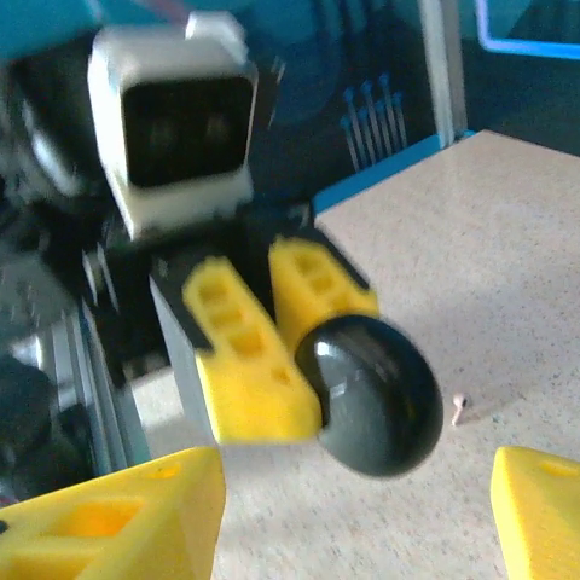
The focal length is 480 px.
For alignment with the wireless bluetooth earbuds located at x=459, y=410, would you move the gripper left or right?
Going by the photo, right.
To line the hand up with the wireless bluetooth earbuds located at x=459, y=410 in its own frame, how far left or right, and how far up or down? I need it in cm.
Move 9.5 centimetres to the right and 20.4 centimetres down.
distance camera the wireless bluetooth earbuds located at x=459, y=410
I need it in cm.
I'd say 41.8 centimetres.
